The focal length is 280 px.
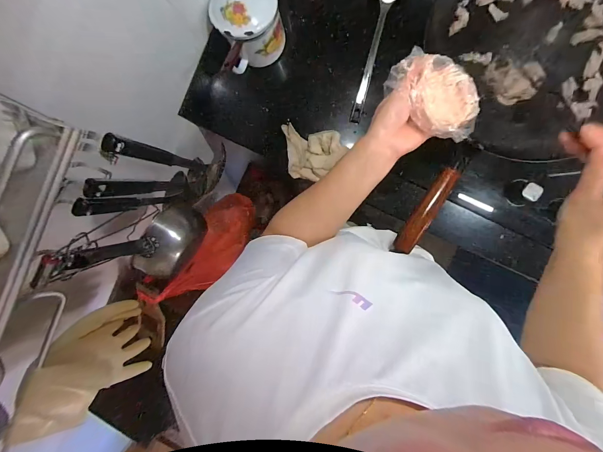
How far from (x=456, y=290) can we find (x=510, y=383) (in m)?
0.127

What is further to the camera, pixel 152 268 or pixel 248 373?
pixel 152 268

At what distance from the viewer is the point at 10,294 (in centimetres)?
26.3

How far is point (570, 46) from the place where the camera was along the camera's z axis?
1.497 feet

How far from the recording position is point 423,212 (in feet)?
1.492

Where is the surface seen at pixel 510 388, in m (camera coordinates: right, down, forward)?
(0.168, 0.131, 0.235)

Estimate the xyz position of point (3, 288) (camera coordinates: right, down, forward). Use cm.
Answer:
(-27.2, 5.7, 25.8)

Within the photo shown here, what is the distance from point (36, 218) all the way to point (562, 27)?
0.765 metres

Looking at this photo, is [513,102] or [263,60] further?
[263,60]

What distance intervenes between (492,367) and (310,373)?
0.535 ft

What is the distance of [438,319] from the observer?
0.932 feet

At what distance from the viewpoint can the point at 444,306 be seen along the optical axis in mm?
310

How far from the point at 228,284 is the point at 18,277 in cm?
19.5

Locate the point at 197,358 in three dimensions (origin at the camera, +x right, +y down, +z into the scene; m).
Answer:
(-0.075, 0.095, 0.206)

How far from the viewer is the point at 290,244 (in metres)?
0.384

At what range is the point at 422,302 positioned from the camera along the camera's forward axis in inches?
11.94

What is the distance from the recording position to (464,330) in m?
0.279

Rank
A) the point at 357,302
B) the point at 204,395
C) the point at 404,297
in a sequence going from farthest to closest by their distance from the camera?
the point at 404,297
the point at 357,302
the point at 204,395

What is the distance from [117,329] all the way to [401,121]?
57.4cm

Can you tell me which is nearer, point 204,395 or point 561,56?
point 204,395

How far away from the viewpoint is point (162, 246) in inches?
18.79

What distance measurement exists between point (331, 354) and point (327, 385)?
0.022 meters

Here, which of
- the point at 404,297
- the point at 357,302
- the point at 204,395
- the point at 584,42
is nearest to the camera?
the point at 204,395
